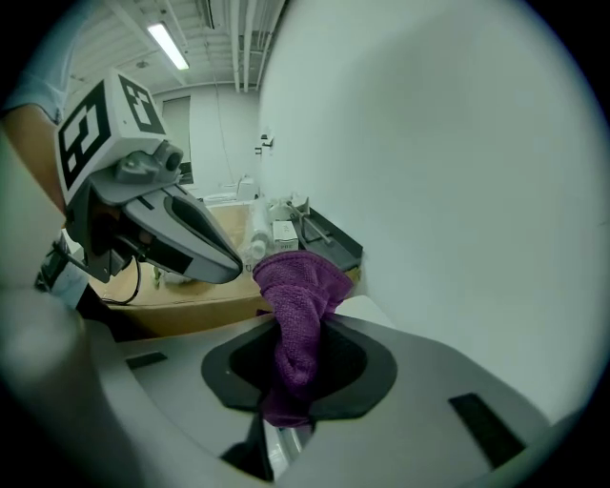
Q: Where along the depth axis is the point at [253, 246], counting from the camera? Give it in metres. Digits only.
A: 0.32
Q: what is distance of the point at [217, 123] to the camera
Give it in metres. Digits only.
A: 2.16
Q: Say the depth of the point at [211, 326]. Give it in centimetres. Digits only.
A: 24
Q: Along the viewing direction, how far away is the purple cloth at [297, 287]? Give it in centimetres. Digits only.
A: 9
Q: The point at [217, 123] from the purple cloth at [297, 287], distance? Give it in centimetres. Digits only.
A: 363
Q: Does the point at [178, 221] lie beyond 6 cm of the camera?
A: Yes.
